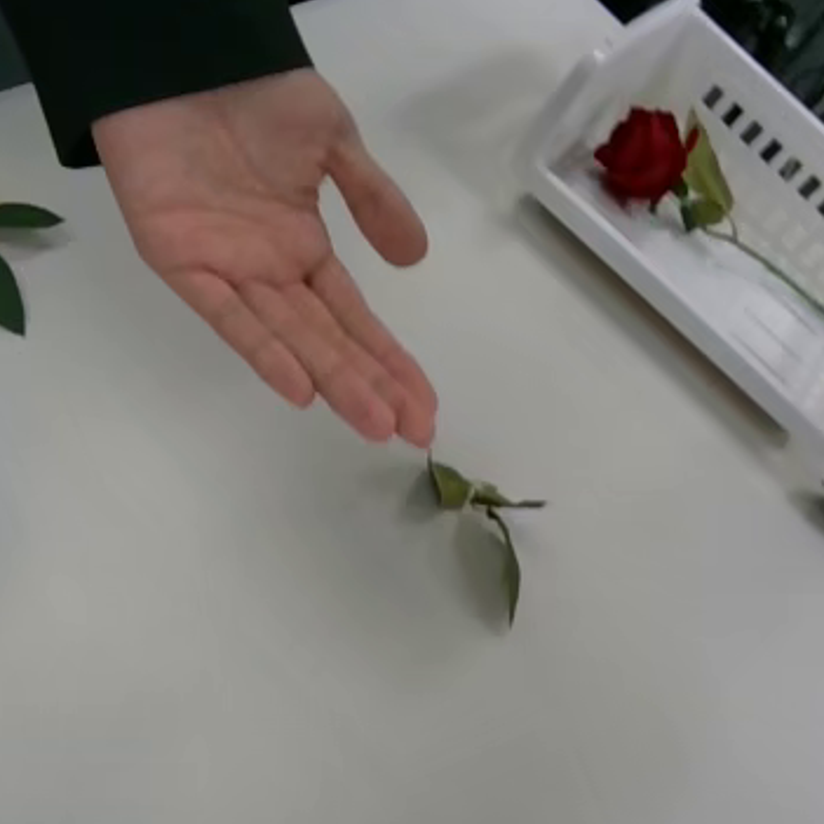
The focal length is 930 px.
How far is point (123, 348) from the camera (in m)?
0.518
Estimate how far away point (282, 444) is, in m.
0.536
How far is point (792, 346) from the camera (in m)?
0.832
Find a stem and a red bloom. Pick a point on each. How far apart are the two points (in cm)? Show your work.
Stem: pixel (733, 238), depth ~ 86.7 cm
Red bloom: pixel (644, 153), depth ~ 77.7 cm
Offset across the image ~ 12.0 cm
Depth offset = 86.7 - 77.7 = 9.0 cm
Distance = sqrt(offset across the image**2 + depth offset**2) = sqrt(12.0**2 + 9.0**2) = 15.0 cm
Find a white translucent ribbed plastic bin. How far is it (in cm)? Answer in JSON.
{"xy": [792, 191], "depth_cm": 87.0}
